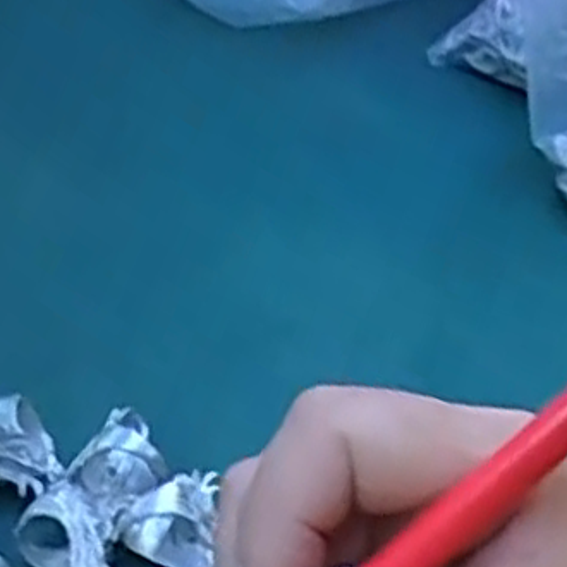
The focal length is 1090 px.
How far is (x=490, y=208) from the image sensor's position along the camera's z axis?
16.94 inches

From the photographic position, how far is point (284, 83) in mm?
496

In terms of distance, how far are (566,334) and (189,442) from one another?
5.51 inches

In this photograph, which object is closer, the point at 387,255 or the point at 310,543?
the point at 310,543

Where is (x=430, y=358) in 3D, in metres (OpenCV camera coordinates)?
(0.053, 0.027, 0.394)

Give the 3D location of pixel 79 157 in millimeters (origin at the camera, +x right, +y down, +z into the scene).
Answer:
(-84, -52, 451)

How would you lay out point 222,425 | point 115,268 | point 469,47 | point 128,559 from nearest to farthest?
point 128,559
point 222,425
point 115,268
point 469,47

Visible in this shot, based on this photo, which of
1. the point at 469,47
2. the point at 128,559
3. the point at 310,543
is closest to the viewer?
the point at 310,543

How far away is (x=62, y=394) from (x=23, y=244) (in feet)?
0.243

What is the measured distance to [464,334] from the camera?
1.315ft

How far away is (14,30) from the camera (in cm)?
52.6

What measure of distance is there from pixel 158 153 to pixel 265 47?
0.094 m

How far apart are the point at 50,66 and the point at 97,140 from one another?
0.217 ft

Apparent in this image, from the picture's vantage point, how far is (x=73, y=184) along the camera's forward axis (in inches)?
17.30

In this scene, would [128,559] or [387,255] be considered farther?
[387,255]

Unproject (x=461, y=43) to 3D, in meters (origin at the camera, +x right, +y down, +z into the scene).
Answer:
(0.081, -0.110, 0.501)

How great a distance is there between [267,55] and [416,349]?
0.181 m

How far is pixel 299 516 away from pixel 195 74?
1.084ft

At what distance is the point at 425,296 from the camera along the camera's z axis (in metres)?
0.410

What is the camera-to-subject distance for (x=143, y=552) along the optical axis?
1.093 feet

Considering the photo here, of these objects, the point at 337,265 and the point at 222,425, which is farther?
the point at 337,265

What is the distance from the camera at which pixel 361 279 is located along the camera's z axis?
1.370 feet

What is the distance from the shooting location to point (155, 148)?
1.494 feet
